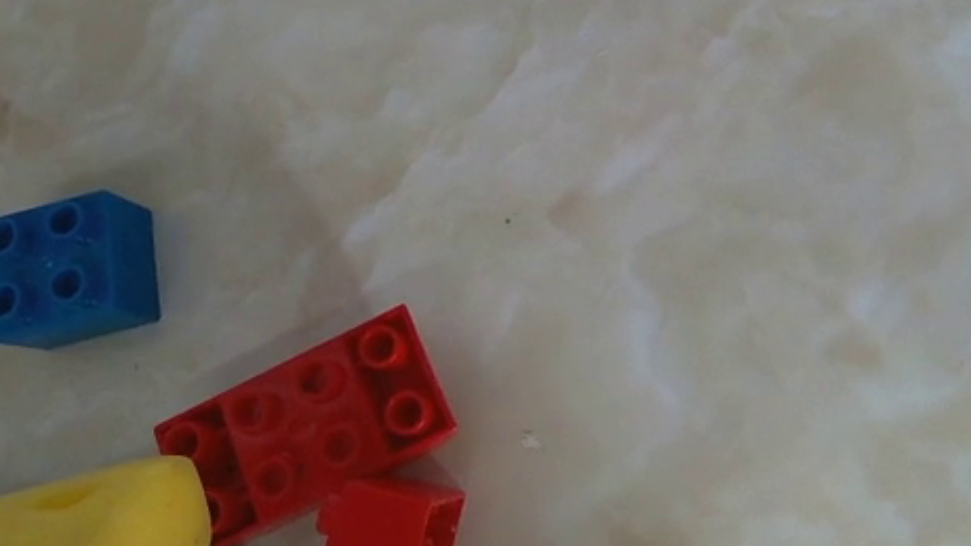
Fingertips to the red brick at <316, 418>, what's the distance?
[a] 1.1 in
[b] 4.5 in
[c] 2.8 in
[d] 1.7 in
=> b
lateral delta fingertips to the square blue brick at <72, 268>
[a] left 5.0 in
[b] right 5.0 in
=> a
How far does the TCP still need to travel forward to reach the level of the square blue brick at <72, 268>?
[a] 0.9 in
[b] 8.0 in
[c] 1.9 in
[d] 3.9 in
=> d
